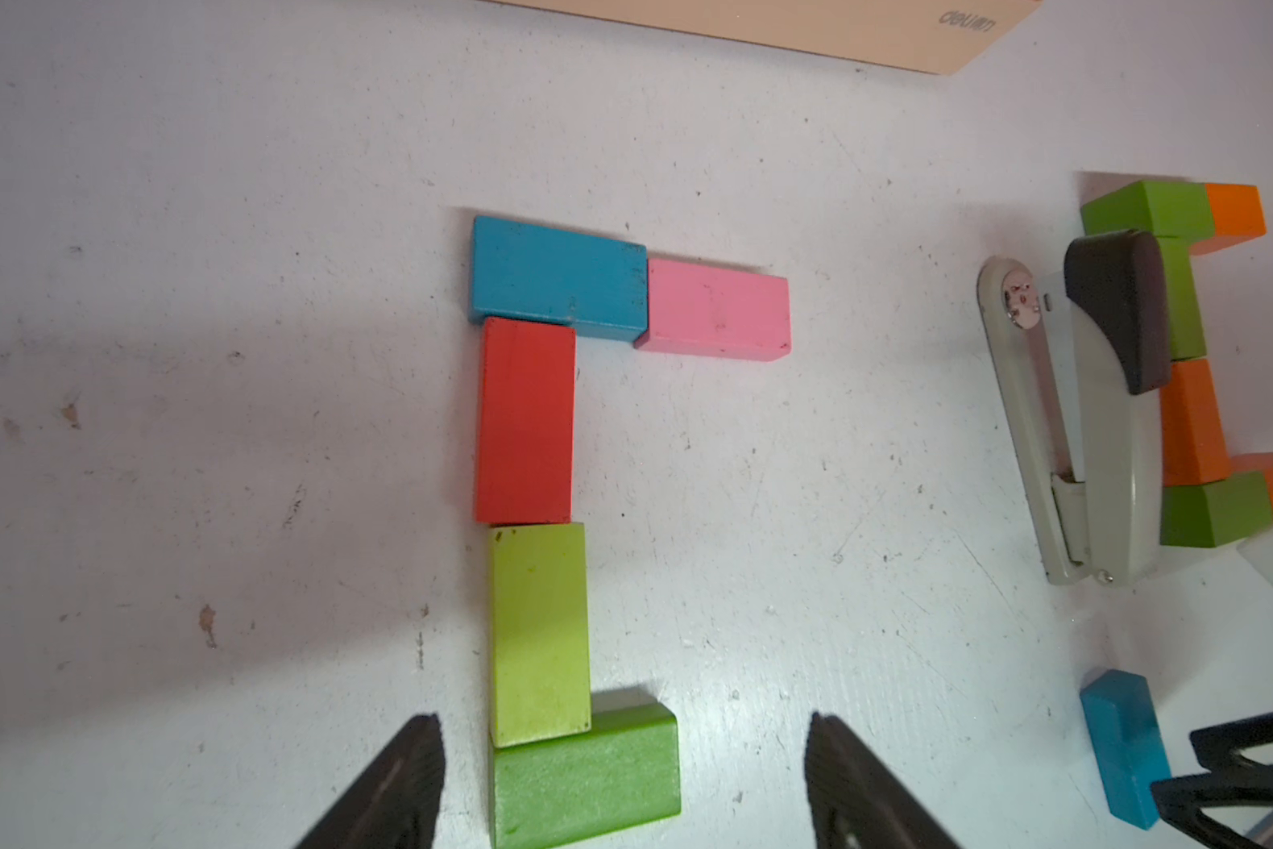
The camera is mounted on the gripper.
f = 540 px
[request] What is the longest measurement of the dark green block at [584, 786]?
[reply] 5.9 cm.
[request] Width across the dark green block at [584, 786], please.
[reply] 3.1 cm.
